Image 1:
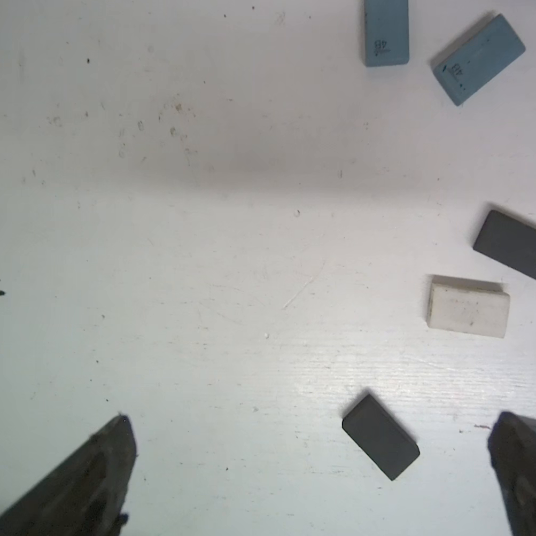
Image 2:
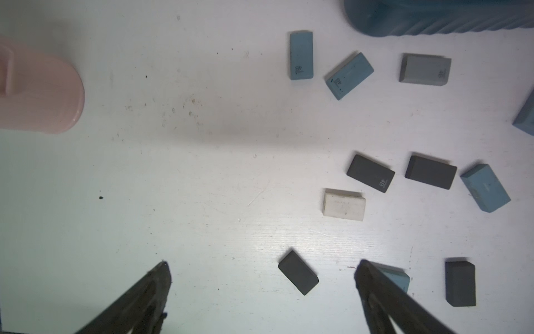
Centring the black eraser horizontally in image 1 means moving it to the left.
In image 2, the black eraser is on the right.
